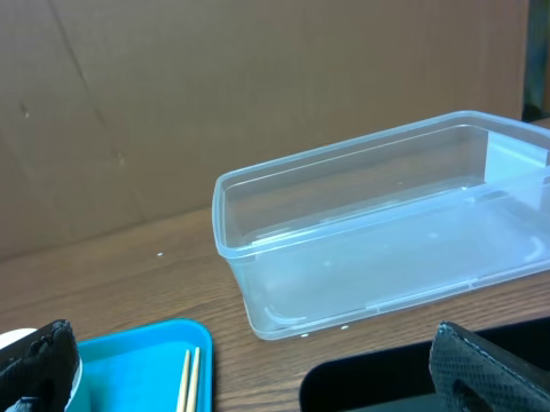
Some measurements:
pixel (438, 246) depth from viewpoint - 32.3cm
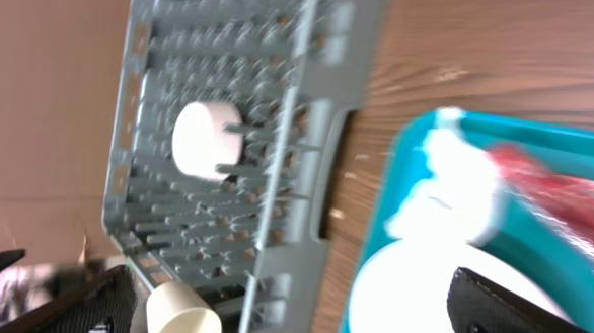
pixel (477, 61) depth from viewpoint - 29.4cm
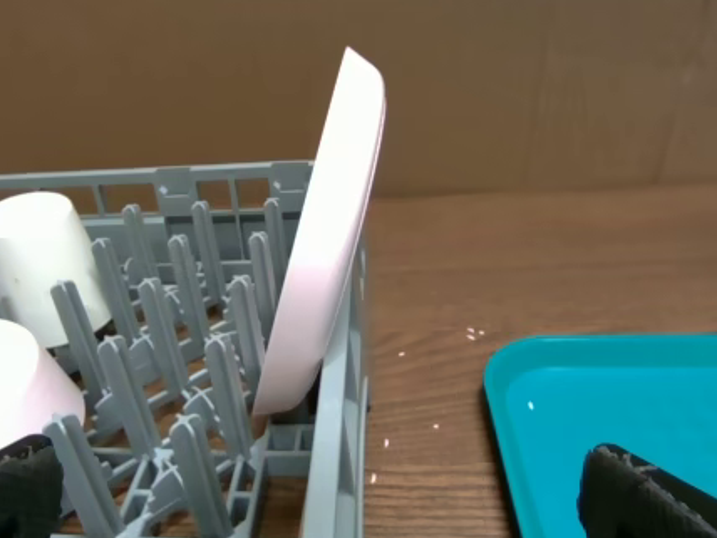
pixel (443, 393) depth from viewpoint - 34.5cm
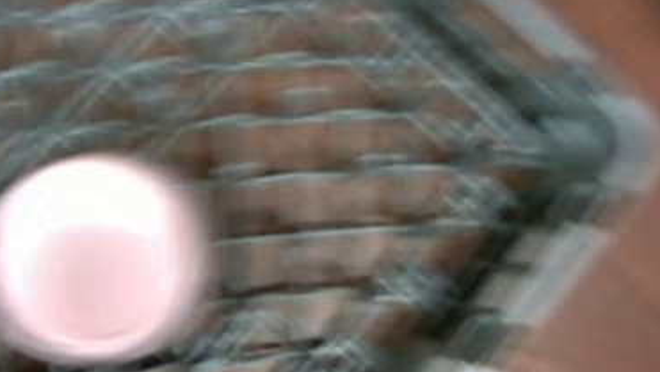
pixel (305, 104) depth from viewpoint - 38.6cm
